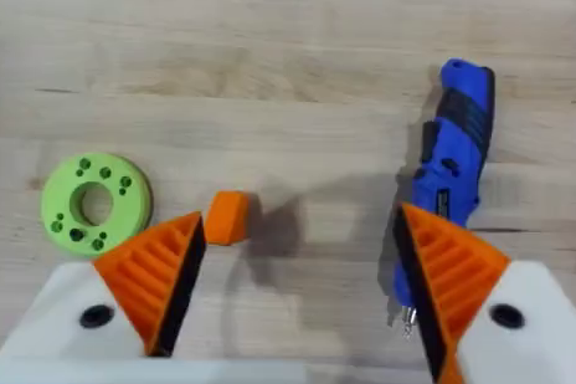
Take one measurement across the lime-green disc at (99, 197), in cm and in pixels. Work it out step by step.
Real size ≈ 9.3 cm
Edges: (45, 229), (142, 173)
Size in pixels = √((142 − 45)² + (229 − 173)²) = 112 px
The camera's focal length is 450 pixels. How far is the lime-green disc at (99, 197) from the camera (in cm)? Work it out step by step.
Depth = focal length × real size ÷ size in pixels = 450 × 9.3 ÷ 112 = 37.4 cm
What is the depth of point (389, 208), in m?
0.39
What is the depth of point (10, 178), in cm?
40.5
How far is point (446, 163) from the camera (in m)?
0.36
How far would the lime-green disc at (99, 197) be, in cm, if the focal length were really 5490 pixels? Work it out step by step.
Depth = focal length × real size ÷ size in pixels = 5490 × 9.3 ÷ 112 = 455.9 cm
